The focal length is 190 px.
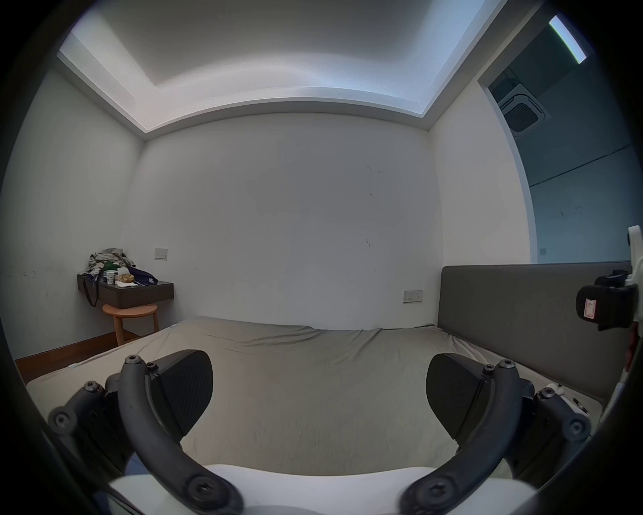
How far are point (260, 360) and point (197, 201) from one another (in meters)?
1.379

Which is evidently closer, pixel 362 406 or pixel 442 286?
pixel 362 406

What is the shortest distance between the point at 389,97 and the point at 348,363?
7.344ft

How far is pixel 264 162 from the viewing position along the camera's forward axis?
1402 millimetres

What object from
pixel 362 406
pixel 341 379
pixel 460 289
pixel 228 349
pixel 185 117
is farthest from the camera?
pixel 185 117

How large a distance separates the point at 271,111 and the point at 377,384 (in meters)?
2.130

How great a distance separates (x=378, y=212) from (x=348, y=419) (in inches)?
52.66

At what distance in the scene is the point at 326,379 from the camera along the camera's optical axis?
0.688 metres

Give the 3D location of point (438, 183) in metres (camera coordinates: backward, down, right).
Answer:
(-1.441, -0.683, 1.064)

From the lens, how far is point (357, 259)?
54.82 inches

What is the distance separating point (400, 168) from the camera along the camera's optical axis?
1437 mm

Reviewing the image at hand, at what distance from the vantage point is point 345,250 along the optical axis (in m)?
1.392

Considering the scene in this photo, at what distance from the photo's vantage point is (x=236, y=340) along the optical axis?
38.68 inches

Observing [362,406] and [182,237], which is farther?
[182,237]

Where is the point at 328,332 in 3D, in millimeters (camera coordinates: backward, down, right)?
(-1275, 519, 48)

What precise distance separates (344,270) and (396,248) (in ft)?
1.449

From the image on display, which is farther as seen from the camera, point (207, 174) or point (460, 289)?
point (207, 174)

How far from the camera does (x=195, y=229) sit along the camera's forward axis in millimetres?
1362

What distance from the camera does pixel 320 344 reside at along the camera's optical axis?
41.91 inches

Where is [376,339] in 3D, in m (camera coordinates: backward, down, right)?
(-1.147, 0.531, 0.356)

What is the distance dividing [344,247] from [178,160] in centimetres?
181.8

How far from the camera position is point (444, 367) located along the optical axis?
0.073 m

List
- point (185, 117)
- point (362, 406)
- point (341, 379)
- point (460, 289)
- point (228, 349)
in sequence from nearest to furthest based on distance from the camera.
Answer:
point (362, 406), point (341, 379), point (228, 349), point (460, 289), point (185, 117)
